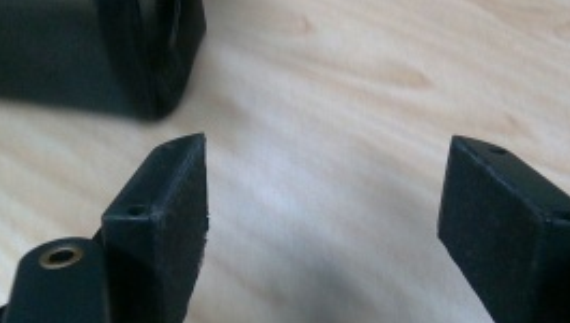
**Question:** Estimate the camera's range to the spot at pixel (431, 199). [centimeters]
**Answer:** 14.8 cm

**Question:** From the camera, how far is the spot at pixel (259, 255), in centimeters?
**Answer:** 13.7 cm

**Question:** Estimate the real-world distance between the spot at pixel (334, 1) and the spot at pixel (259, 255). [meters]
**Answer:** 0.112 m

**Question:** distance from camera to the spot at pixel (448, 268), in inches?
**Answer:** 5.4 in

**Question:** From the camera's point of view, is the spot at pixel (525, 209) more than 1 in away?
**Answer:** yes

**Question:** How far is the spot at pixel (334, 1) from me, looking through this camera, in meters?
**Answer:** 0.192 m

